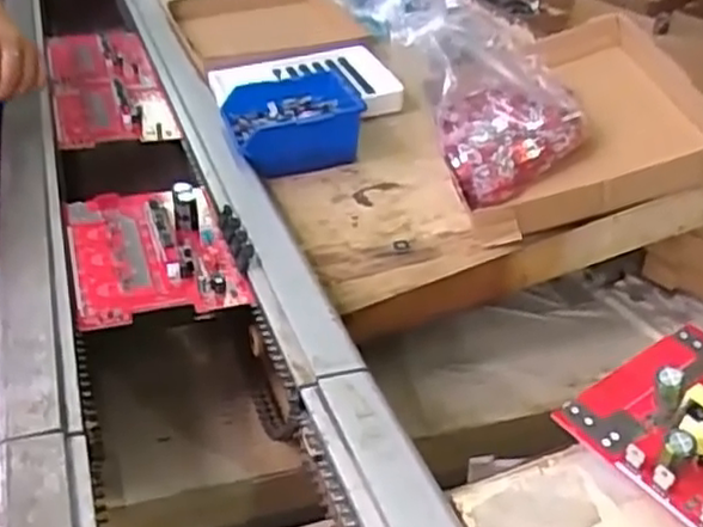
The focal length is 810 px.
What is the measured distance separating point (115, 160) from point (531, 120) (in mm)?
466

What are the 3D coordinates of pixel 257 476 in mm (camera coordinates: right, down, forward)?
(-69, 157, 597)

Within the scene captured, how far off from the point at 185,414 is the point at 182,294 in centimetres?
10.5

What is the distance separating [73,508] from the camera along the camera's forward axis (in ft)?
1.40

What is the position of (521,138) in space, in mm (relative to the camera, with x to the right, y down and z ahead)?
(155, -114, 744)

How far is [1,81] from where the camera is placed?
82.7 cm

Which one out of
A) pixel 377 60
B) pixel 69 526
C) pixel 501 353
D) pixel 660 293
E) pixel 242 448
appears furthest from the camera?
pixel 377 60

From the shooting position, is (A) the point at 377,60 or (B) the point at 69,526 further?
(A) the point at 377,60

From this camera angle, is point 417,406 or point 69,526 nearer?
point 69,526

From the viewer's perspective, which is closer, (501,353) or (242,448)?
(242,448)

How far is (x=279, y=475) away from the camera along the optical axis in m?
0.60

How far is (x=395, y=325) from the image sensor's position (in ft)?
2.15

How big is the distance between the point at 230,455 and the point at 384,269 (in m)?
0.20

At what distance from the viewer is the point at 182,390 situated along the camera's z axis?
0.69 m

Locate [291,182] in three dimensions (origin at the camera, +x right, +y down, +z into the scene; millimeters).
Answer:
(-60, -81, 810)

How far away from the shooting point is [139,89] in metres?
1.02

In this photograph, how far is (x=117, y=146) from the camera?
35.74 inches

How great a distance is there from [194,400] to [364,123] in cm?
38.8

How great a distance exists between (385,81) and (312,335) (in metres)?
0.54

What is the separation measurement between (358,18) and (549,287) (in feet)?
1.88

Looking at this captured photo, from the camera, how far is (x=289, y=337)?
563mm

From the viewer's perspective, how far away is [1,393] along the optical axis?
493 mm

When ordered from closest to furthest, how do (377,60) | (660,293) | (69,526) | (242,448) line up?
(69,526)
(242,448)
(660,293)
(377,60)
